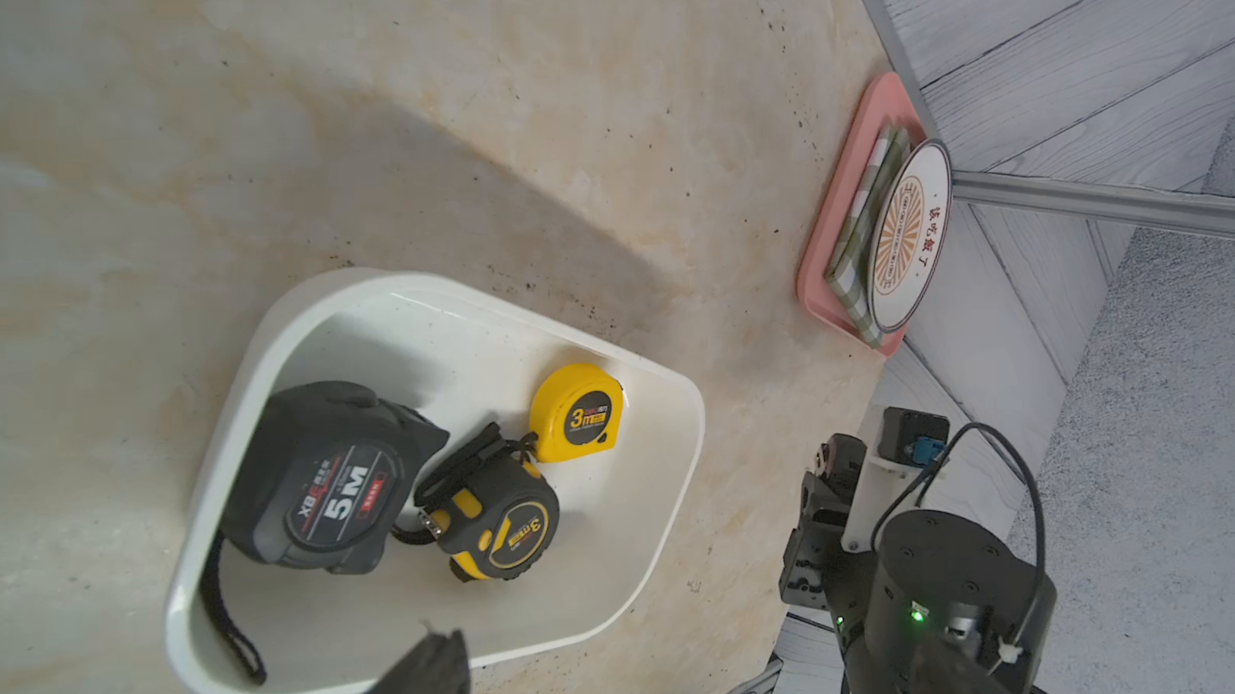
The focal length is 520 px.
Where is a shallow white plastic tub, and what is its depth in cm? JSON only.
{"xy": [452, 353], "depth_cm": 26.8}
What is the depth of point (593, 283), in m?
0.32
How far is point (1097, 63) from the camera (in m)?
0.46
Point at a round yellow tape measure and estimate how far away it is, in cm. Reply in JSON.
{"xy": [576, 411], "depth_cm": 30.5}
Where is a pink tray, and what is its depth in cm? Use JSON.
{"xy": [885, 105], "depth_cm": 48.7}
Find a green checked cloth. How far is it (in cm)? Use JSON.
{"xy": [890, 150], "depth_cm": 50.6}
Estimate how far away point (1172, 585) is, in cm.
56.2
